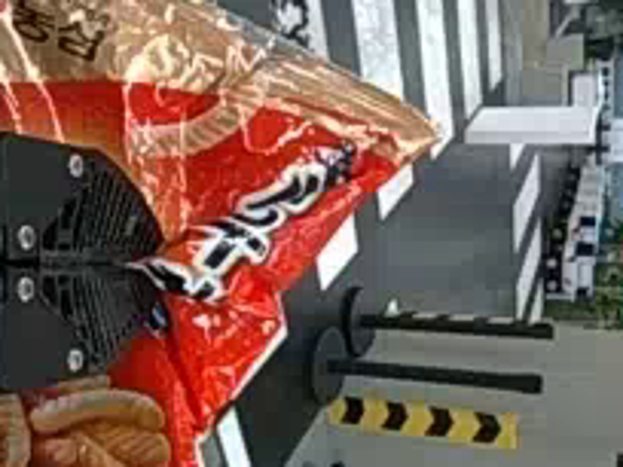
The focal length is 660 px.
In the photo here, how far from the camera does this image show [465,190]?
16.097 ft

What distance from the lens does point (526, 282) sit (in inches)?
306.13

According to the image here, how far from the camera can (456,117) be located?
4585mm

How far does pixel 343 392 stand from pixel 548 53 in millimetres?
5992

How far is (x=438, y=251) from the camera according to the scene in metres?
4.27

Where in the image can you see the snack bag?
(230, 318)

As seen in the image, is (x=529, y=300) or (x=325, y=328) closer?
(x=325, y=328)

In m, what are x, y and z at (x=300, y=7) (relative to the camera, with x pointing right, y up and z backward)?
(-0.033, 0.837, -2.503)

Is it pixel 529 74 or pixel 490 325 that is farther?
pixel 529 74

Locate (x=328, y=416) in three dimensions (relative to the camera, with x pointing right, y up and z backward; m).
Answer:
(0.075, -0.775, -2.767)

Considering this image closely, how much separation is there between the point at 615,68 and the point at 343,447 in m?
12.44

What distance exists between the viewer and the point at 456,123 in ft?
15.07

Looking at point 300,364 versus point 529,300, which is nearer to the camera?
point 300,364

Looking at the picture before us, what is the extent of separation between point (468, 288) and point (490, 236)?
0.85 metres

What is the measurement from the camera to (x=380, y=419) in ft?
8.78

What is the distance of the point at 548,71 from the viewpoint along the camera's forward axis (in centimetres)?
669.5

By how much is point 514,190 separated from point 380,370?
4.75 m

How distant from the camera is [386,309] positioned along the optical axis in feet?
11.25
